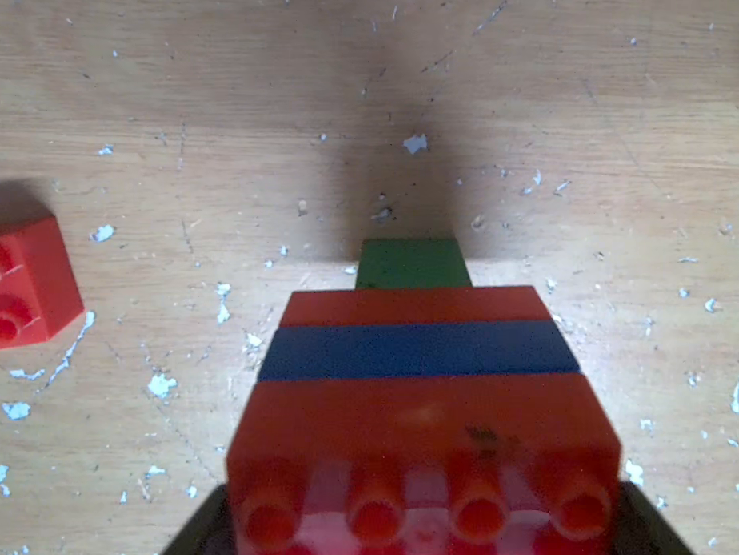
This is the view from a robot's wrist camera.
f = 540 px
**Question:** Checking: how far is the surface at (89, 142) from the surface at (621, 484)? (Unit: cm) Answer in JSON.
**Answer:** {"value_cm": 16.4}

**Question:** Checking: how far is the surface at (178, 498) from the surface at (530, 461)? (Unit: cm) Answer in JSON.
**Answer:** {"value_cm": 16.7}

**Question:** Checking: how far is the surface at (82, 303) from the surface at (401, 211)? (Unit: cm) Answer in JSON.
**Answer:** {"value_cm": 10.8}

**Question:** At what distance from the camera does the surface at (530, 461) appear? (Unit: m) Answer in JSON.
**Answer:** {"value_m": 0.086}

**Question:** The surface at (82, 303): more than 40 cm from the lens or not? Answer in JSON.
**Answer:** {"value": false}

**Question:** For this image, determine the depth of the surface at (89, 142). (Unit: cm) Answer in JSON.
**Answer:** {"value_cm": 16.8}

